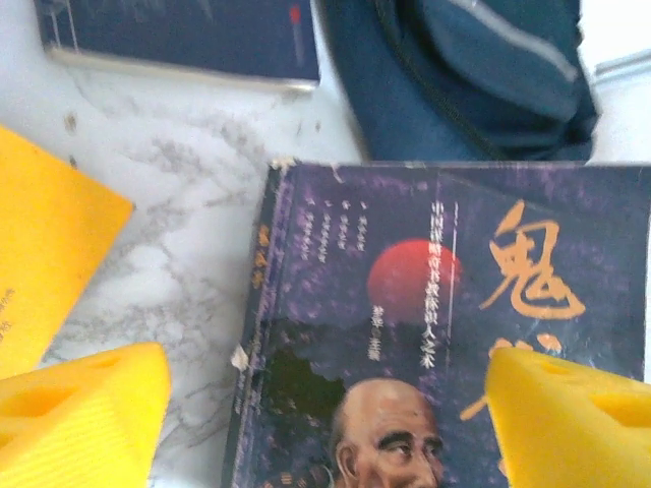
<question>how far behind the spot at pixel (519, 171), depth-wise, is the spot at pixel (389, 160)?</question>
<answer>8.8 centimeters.</answer>
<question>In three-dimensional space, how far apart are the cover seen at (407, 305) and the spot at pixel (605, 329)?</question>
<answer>7.2 centimeters.</answer>
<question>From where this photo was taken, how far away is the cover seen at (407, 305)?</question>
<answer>16.3 centimeters.</answer>
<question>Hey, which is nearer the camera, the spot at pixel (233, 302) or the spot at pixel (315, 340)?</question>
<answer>The spot at pixel (315, 340).</answer>
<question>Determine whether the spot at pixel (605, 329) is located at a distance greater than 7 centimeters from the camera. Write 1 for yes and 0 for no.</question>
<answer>1</answer>
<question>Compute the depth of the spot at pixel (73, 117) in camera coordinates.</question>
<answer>15.6 centimeters.</answer>
